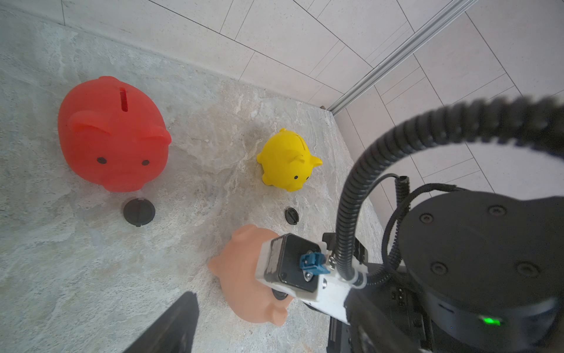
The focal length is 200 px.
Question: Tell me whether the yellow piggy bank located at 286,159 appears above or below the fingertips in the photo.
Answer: above

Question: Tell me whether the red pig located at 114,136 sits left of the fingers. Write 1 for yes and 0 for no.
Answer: 1

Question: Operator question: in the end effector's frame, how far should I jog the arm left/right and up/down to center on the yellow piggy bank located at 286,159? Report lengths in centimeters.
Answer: 2.5 right, 4.0 down

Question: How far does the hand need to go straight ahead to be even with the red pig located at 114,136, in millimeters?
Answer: 129

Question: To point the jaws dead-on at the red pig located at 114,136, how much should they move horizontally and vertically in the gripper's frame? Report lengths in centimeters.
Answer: 15.4 left, 4.1 up

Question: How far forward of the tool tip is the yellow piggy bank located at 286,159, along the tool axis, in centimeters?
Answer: 29.1

